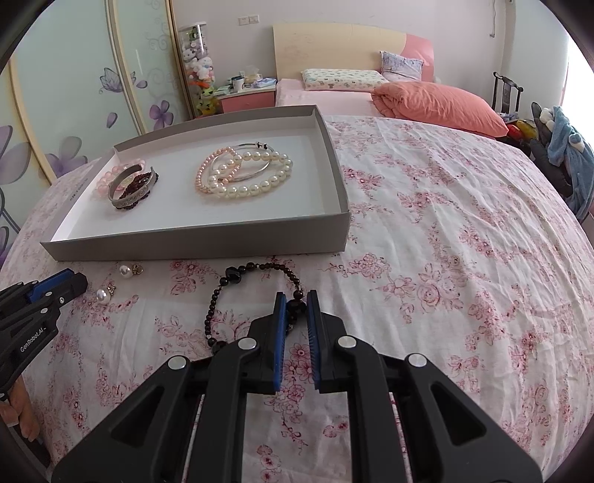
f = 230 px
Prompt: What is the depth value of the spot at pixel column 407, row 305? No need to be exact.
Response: ~12 cm

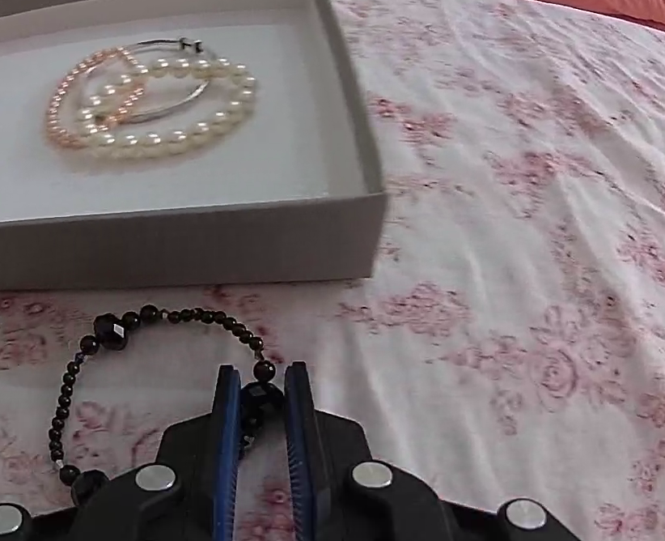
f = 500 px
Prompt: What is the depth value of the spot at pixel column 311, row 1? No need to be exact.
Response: ~24 cm

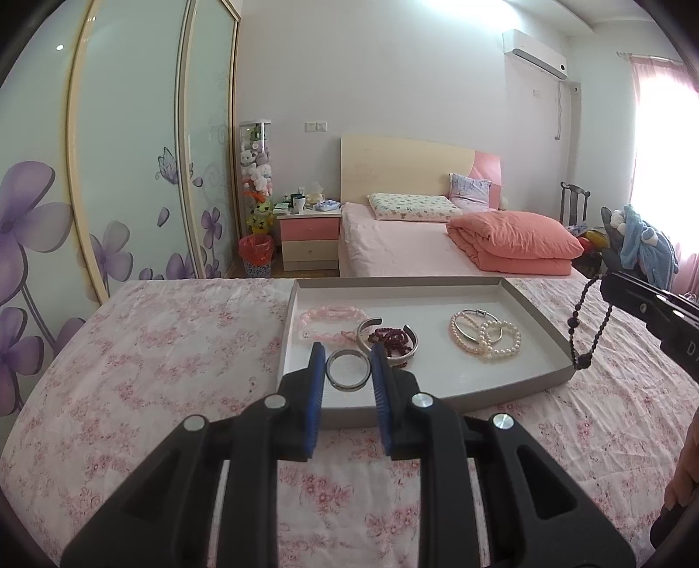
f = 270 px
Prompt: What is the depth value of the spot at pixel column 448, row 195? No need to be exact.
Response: ~212 cm

